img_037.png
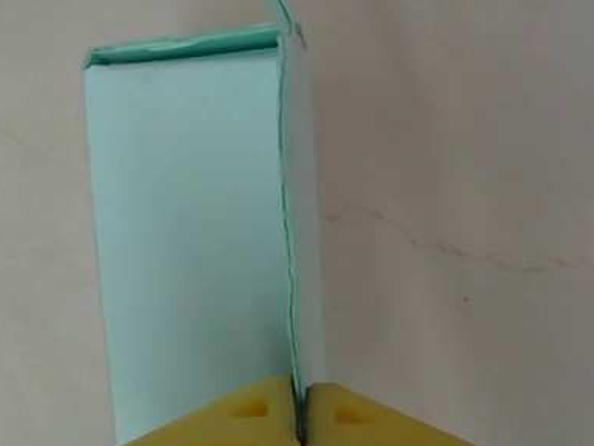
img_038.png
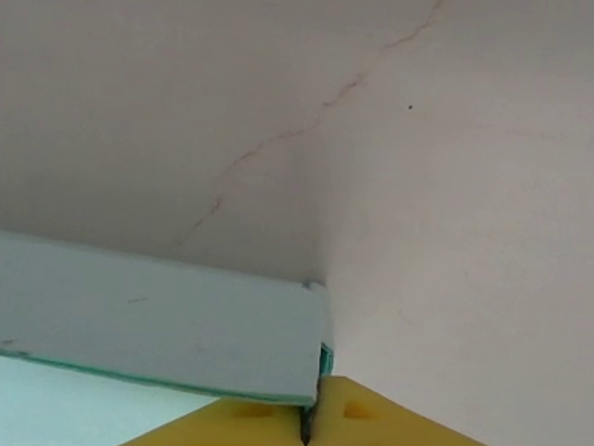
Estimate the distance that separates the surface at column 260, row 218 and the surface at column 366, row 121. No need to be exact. Approximately 0.05 meters.
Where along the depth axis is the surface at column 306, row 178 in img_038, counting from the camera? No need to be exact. Approximately 0.21 meters.
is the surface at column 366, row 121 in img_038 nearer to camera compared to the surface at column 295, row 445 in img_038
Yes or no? No.
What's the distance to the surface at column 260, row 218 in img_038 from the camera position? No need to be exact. Approximately 0.21 meters.
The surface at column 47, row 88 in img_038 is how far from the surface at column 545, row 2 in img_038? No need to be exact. Approximately 0.18 meters.
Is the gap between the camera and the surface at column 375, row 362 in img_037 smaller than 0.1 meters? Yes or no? No.
